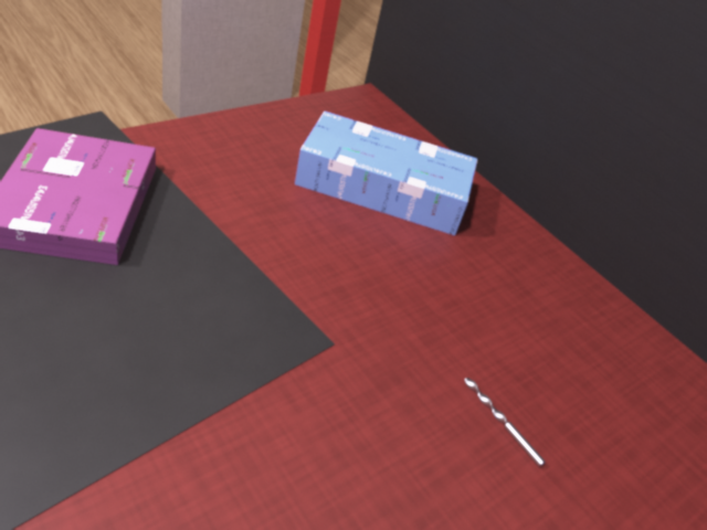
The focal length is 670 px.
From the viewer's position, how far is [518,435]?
1.634 feet

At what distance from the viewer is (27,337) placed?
485 millimetres

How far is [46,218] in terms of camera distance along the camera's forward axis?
54.1cm

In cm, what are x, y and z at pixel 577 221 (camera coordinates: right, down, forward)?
(22.3, -4.4, 67.2)

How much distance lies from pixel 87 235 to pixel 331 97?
1.270 ft

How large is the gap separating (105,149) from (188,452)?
0.31 meters

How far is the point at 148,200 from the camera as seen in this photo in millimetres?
618

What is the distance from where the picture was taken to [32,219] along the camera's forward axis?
0.54 m

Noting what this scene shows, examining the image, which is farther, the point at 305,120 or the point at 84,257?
the point at 305,120

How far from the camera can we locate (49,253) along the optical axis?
1.784 ft

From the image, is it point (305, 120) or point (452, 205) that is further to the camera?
point (305, 120)

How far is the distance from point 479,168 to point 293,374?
1.204 ft

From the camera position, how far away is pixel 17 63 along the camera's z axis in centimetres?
204.1

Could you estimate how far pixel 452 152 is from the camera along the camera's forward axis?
69.8 centimetres

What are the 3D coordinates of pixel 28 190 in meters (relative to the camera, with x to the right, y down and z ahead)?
(-0.271, -0.062, 0.560)

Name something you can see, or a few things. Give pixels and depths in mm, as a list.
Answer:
- box (387,172): 649 mm

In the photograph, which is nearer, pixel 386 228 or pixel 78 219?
pixel 78 219

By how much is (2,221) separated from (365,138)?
341 millimetres
